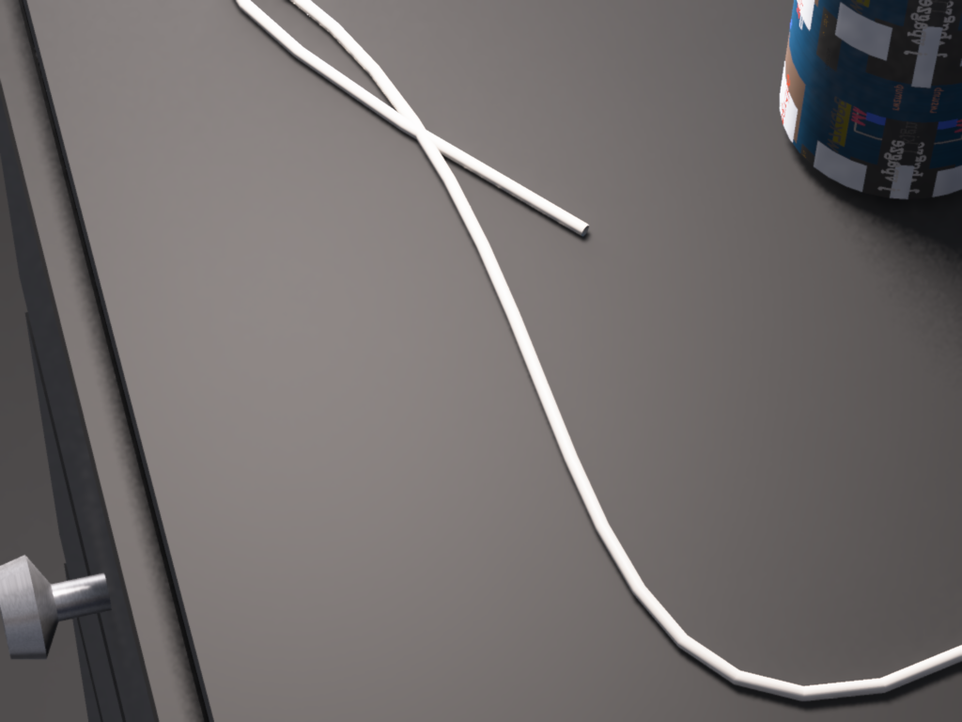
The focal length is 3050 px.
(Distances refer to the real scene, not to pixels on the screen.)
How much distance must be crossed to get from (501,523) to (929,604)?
0.335 ft

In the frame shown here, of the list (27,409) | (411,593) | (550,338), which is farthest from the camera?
(27,409)

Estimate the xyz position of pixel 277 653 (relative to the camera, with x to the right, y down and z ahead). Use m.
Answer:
(-0.047, 0.067, 0.698)

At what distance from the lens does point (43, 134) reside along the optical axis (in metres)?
0.81

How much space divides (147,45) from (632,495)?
19.1 centimetres

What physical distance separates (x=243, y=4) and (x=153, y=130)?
0.158 ft

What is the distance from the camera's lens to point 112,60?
810 millimetres

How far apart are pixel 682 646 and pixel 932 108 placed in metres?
0.15

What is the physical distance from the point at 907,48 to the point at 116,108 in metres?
0.21

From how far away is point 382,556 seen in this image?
71.5 cm

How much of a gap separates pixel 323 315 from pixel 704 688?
140 millimetres

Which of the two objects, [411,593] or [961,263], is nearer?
[411,593]

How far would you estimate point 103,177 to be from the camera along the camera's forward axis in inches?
30.91

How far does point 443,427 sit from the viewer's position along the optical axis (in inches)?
29.08

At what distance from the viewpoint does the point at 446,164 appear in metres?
0.79

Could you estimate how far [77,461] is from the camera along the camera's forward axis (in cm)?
81.6

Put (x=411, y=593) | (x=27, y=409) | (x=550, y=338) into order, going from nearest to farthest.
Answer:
1. (x=411, y=593)
2. (x=550, y=338)
3. (x=27, y=409)

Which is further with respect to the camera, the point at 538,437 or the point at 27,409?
the point at 27,409

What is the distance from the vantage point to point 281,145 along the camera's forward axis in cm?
79.3

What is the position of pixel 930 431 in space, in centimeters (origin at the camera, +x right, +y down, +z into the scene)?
(10.9, 1.7, 74.1)

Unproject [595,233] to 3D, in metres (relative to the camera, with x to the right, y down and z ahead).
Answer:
(0.029, -0.032, 0.777)

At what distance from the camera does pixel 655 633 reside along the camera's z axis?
0.70 m
